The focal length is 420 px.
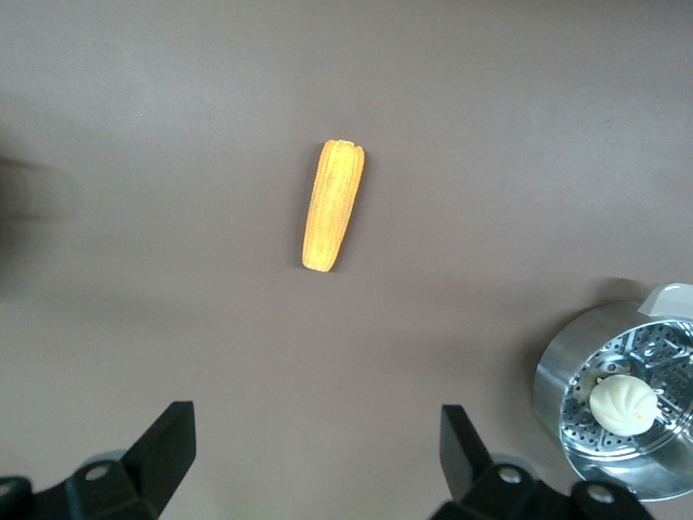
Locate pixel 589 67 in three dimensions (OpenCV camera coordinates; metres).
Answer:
(0.283, -0.229, 0.489)

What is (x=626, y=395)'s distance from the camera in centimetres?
53.4

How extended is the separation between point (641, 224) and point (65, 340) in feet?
2.521

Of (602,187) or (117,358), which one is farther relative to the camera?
(117,358)

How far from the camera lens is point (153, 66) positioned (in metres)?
0.485

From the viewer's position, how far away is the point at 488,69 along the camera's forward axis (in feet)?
1.603

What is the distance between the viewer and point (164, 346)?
55.9cm

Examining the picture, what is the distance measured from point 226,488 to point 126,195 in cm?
43.4

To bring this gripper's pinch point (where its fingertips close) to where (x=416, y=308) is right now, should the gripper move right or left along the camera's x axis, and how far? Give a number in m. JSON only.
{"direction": "right", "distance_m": 0.099}

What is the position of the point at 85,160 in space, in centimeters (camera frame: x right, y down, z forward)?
(-32.3, -12.3, 50.7)

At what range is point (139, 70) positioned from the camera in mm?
486

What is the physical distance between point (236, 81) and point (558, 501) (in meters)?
0.507

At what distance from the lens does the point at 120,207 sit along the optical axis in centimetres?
51.9

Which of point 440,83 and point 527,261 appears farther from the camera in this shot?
point 527,261

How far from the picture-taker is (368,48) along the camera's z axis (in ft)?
1.584

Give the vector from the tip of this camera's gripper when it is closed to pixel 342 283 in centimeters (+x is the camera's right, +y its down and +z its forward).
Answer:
(0.2, -3.2, 37.9)

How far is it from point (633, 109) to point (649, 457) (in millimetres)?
460

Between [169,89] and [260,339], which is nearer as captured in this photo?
[169,89]

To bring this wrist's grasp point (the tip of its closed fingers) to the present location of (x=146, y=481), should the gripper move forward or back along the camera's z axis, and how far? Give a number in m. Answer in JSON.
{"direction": "back", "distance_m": 0.049}

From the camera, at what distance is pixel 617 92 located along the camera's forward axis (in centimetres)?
49.5

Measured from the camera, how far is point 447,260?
1.761 feet

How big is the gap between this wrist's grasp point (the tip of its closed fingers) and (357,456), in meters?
0.487

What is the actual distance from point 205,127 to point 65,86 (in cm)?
16.8

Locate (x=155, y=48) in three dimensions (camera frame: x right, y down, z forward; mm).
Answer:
(-225, -247, 481)

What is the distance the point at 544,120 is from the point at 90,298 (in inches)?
24.21
